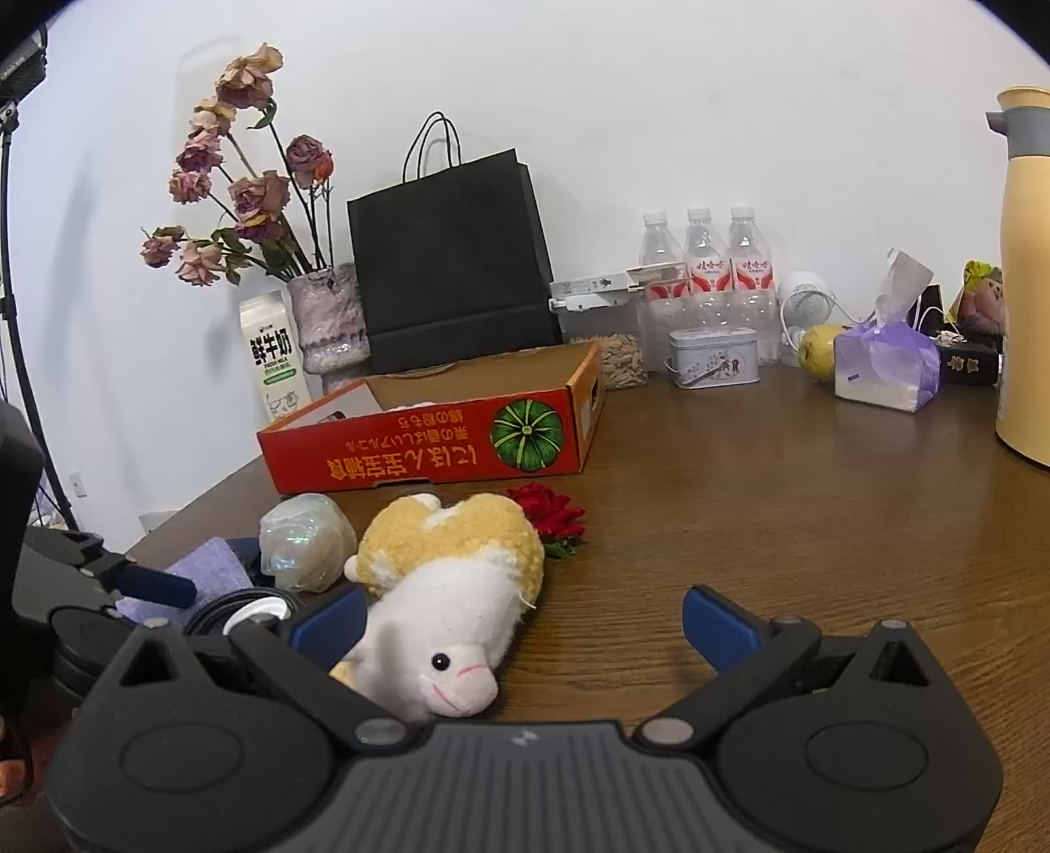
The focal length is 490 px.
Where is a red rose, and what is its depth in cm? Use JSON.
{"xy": [548, 516], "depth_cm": 28.2}
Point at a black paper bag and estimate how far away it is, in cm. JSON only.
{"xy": [453, 262], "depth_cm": 57.3}
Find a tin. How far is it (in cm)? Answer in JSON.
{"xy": [711, 357], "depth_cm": 53.9}
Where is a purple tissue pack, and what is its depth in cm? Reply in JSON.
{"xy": [885, 367], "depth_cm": 38.0}
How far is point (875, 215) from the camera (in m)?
0.516
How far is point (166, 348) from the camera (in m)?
0.837
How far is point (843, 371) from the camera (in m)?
0.421
